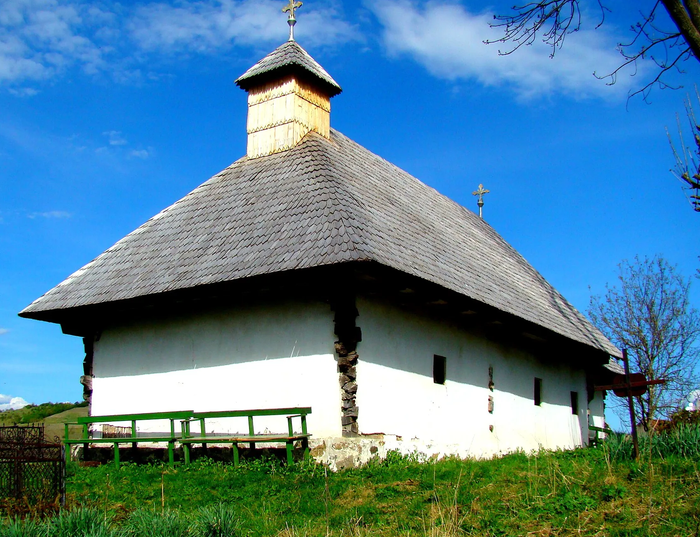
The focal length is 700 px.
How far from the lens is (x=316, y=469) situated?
925cm

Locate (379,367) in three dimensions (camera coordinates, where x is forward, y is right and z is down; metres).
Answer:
(10.57, 0.45, 1.49)

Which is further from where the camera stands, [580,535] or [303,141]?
[303,141]

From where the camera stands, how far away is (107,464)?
11037 mm

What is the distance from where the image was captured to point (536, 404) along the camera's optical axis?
15.4 m

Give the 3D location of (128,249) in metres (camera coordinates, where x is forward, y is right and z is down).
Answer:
(13.89, -4.36, -0.38)

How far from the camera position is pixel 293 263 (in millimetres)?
10034

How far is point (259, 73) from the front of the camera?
15.0m

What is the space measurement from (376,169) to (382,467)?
8147mm

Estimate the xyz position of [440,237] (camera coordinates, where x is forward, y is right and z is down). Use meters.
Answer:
(14.22, 1.82, -0.62)

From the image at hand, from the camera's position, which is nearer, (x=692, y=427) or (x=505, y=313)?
(x=692, y=427)

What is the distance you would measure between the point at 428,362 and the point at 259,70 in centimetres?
738

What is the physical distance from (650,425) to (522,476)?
246cm

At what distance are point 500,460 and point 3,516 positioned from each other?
21.5 feet

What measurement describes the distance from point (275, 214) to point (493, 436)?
580 cm

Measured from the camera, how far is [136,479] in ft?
31.4

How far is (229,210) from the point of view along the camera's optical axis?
521 inches

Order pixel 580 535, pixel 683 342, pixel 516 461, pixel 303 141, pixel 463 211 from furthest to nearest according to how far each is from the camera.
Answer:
pixel 683 342 → pixel 463 211 → pixel 303 141 → pixel 516 461 → pixel 580 535

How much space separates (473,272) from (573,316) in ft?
19.0

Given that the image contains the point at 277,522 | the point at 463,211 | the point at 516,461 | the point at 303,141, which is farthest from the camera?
the point at 463,211

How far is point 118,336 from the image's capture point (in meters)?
12.9

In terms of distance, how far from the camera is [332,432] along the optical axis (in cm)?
1002

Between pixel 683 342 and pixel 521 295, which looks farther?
pixel 683 342
